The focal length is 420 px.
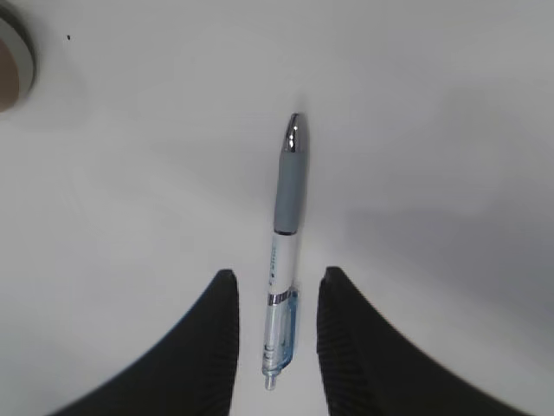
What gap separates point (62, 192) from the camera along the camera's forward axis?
0.782ft

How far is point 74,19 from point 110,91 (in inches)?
1.42

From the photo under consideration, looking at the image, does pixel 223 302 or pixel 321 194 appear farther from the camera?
pixel 321 194

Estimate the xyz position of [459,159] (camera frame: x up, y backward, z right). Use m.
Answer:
(0.014, -0.177, 0.075)

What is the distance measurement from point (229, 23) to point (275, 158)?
0.202 ft

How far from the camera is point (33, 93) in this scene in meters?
0.223

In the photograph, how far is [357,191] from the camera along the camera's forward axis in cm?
19.3

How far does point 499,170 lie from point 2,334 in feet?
1.053

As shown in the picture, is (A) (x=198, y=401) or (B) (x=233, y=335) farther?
(B) (x=233, y=335)

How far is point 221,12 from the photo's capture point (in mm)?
184

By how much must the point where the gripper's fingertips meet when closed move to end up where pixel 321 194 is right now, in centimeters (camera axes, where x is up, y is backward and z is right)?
(2.4, -7.7, 2.1)

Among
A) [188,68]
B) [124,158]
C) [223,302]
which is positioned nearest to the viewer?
[223,302]

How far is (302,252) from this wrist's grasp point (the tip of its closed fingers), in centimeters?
9.0

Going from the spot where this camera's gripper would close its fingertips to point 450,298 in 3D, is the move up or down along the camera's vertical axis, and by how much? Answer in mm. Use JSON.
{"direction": "down", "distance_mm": 24}

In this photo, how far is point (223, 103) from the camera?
19.6 cm

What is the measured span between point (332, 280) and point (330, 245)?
0.098 m

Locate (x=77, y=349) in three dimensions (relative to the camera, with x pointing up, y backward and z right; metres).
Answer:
(-0.102, -0.277, -0.130)

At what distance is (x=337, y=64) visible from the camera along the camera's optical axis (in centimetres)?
17.8

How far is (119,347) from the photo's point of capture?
26.6 centimetres

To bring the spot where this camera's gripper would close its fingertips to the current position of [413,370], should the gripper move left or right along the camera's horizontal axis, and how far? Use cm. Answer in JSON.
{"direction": "right", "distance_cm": 2.3}

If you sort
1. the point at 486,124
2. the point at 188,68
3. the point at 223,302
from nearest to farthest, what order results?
the point at 223,302
the point at 486,124
the point at 188,68

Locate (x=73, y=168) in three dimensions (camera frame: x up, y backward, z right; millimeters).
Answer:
(13, -231, -111)

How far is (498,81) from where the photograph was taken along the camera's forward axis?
0.542ft

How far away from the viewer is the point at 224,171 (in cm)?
20.7

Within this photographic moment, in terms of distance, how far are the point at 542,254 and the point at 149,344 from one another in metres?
0.215

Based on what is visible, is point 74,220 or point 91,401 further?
point 74,220

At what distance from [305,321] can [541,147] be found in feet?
0.442
